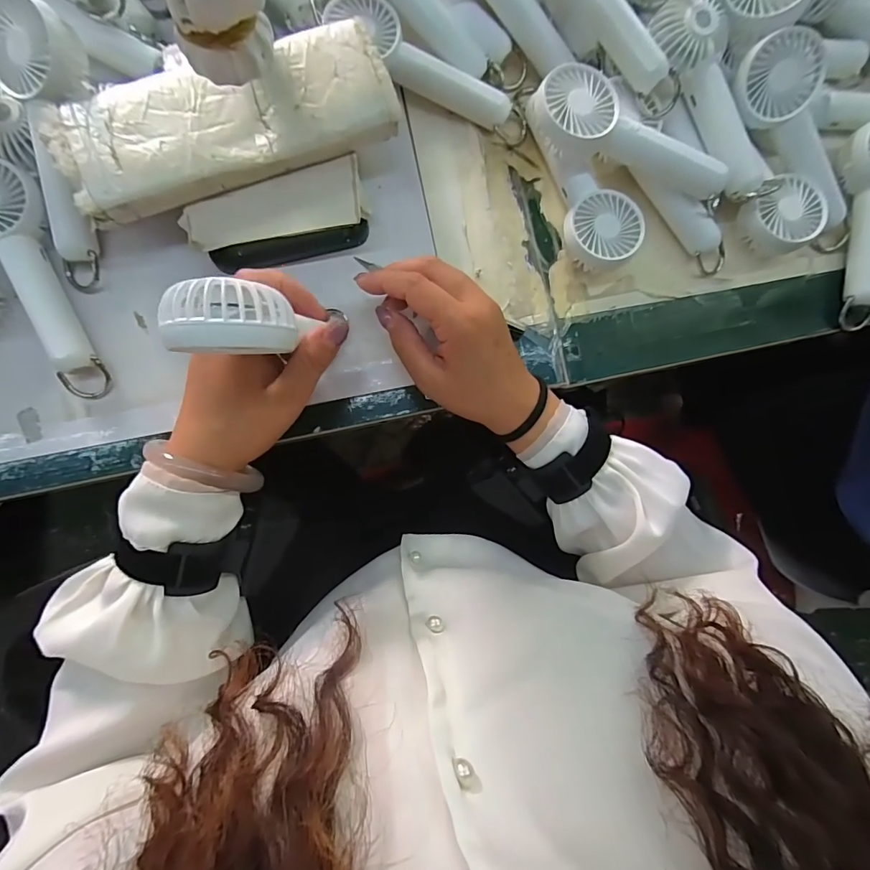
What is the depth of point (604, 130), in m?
0.300
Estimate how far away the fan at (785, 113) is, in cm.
33.5
